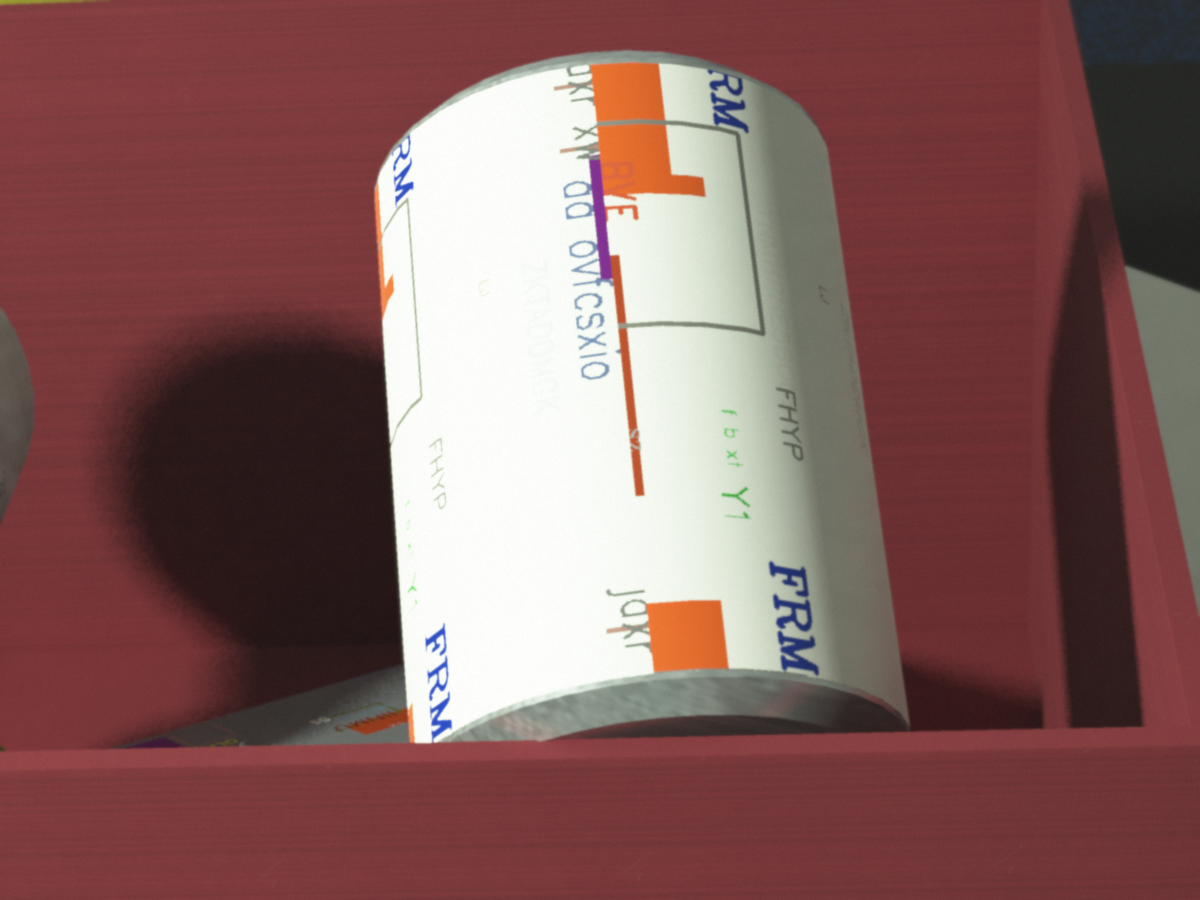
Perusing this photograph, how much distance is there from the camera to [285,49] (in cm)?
64.7

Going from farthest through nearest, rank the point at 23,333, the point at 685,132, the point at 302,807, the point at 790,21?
the point at 23,333 > the point at 790,21 > the point at 685,132 > the point at 302,807

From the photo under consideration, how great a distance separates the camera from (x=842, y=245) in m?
0.67

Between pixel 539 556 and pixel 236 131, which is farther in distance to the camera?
pixel 236 131

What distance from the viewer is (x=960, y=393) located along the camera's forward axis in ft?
2.25

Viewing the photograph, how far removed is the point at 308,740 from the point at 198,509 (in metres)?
0.16

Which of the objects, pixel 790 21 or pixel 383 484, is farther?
pixel 383 484

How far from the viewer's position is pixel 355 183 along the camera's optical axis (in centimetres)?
66.4

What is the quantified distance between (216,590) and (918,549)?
16.6 cm

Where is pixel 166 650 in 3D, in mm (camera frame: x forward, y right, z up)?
(734, -104, -48)

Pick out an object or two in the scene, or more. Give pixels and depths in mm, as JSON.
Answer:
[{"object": "can", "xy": [628, 414], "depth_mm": 438}]

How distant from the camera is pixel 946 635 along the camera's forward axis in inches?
28.39

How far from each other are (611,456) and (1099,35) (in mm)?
2108

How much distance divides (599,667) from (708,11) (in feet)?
0.82

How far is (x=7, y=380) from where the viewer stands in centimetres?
57.5

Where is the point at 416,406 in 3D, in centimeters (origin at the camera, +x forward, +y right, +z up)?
(46.0, -2.8, 0.7)

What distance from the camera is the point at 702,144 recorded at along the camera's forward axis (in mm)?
462

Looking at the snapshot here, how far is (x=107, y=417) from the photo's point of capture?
0.70 meters
